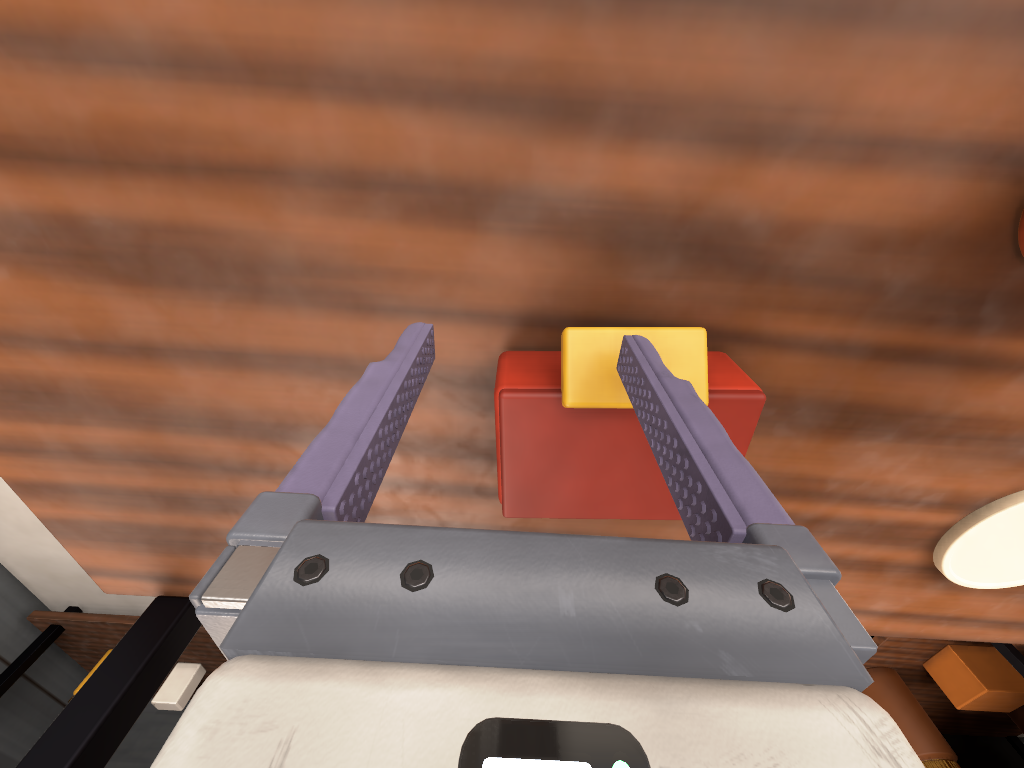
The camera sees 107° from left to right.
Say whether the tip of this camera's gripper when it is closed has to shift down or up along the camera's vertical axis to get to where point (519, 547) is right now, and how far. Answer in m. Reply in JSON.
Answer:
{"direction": "down", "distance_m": 0.042}

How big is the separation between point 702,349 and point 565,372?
0.067 meters

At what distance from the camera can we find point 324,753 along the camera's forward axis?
38mm

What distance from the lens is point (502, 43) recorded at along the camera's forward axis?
16.2cm

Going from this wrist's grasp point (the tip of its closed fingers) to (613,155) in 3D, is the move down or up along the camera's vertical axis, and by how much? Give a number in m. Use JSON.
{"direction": "up", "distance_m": 0.093}

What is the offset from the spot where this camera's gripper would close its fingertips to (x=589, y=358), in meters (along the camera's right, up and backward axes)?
(0.031, -0.004, -0.017)

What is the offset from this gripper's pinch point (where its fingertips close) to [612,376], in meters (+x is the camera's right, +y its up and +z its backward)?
(0.042, -0.013, -0.016)

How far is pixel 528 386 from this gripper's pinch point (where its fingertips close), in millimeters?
35

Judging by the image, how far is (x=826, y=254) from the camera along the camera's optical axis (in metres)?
0.203

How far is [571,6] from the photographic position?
0.511 feet

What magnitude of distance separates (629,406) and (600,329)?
0.040 metres

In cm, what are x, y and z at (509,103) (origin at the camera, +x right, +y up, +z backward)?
(-0.1, 12.7, -17.3)

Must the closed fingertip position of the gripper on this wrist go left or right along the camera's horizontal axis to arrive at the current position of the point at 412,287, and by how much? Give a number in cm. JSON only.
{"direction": "left", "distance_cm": 6.4}

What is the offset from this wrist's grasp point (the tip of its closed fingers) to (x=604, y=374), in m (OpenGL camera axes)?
(0.038, -0.012, -0.016)

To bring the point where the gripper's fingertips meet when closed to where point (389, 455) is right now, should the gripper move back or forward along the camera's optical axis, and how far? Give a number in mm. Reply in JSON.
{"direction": "back", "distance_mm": 57}

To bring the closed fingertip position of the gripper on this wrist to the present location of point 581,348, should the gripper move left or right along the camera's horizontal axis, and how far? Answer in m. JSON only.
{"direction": "right", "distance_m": 0.027}

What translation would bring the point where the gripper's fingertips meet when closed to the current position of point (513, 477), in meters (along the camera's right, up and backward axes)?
(-0.006, -0.070, -0.050)

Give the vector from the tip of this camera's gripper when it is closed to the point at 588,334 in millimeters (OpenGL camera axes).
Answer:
(31, 8, -18)

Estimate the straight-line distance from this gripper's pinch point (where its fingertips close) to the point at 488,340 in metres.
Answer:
0.071

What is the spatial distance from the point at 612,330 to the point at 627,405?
0.121 feet
